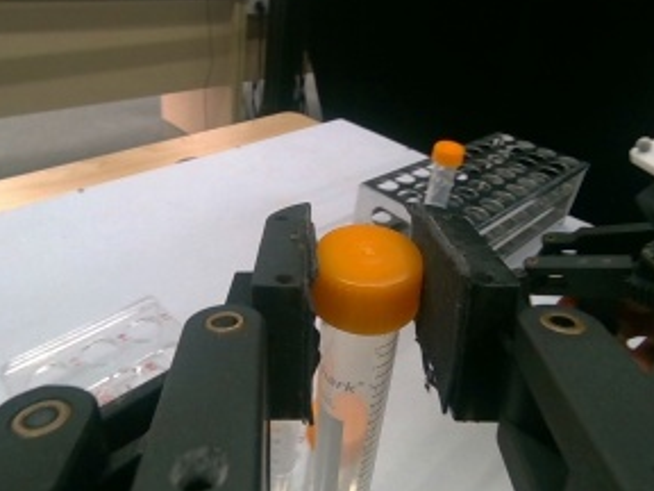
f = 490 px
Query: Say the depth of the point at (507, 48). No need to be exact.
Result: Approximately 112 centimeters
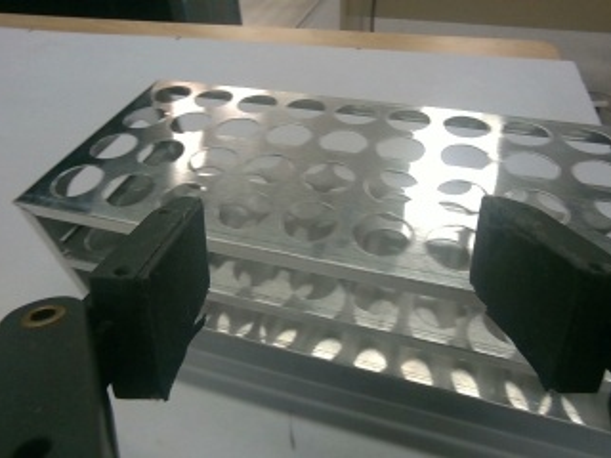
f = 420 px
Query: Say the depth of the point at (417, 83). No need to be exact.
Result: Approximately 36 centimeters
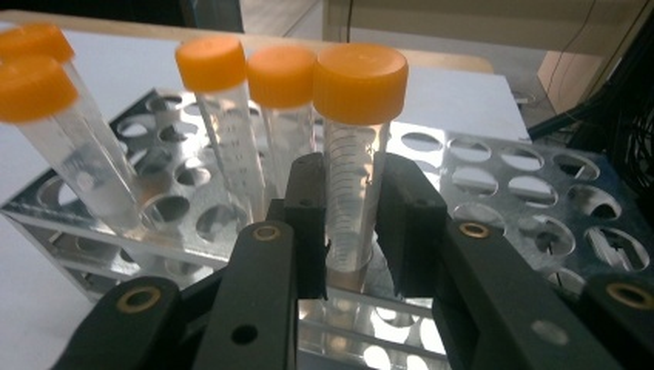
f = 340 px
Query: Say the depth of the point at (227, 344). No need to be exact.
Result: Approximately 5 centimeters
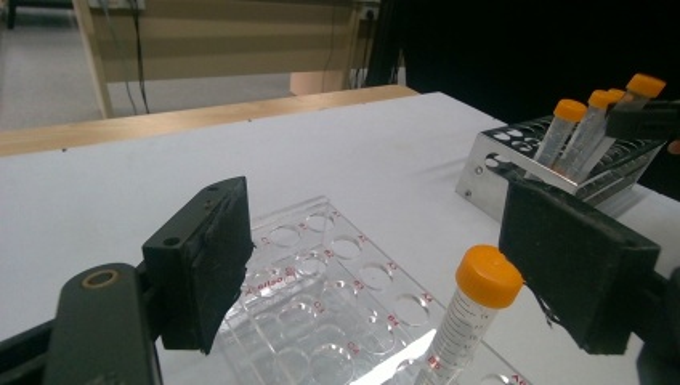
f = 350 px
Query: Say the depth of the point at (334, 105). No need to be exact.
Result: Approximately 59 centimeters
